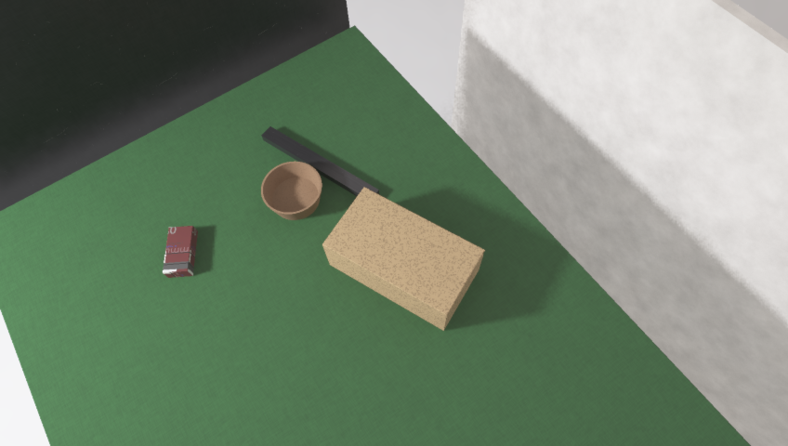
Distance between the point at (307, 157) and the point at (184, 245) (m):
0.24 m
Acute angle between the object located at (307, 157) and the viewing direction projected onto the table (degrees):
52°
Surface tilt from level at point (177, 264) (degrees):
0°
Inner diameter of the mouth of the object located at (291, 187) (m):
0.09 m
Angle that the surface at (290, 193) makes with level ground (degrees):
0°
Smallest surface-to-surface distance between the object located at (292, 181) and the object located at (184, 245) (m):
0.12 m
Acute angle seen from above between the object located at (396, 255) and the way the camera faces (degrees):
55°
